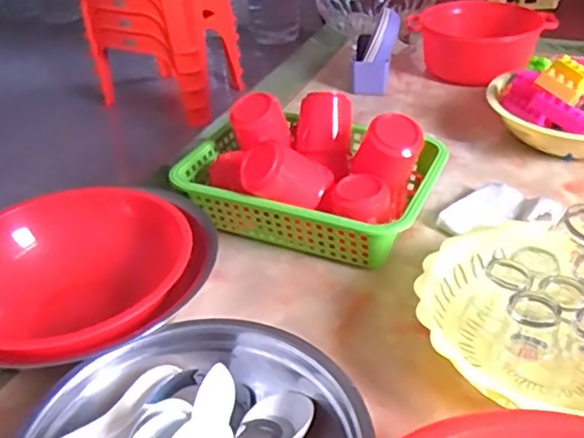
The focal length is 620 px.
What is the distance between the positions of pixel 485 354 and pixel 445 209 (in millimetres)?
226

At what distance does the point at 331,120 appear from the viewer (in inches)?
31.12

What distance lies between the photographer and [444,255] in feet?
2.05

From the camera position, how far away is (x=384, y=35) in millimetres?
1055

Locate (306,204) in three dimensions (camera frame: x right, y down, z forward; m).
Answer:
(0.016, -0.017, 0.719)

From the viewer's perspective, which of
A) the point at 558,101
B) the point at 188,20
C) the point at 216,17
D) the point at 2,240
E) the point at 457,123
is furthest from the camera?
the point at 216,17

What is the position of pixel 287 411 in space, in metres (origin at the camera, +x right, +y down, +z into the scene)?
(-0.004, 0.165, 0.530)

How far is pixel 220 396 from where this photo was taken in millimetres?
504

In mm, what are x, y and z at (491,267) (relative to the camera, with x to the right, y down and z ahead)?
(179, 44, 557)

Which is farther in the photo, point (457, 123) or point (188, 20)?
point (188, 20)

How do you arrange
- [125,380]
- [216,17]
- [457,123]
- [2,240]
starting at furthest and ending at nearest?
[216,17] → [457,123] → [2,240] → [125,380]

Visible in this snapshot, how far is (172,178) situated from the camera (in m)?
0.75

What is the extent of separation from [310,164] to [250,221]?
0.10 meters

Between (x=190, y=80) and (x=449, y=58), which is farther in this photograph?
(x=190, y=80)

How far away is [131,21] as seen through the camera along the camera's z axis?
212.1 cm

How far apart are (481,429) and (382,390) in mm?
147

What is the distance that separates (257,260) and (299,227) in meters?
0.07

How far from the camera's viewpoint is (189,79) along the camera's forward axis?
2.09 m

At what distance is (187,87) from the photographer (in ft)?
6.89

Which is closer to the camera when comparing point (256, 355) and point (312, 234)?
point (256, 355)

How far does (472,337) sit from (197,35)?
5.494 ft

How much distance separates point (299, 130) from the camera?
31.70 inches

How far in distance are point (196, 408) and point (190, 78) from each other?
173.7cm
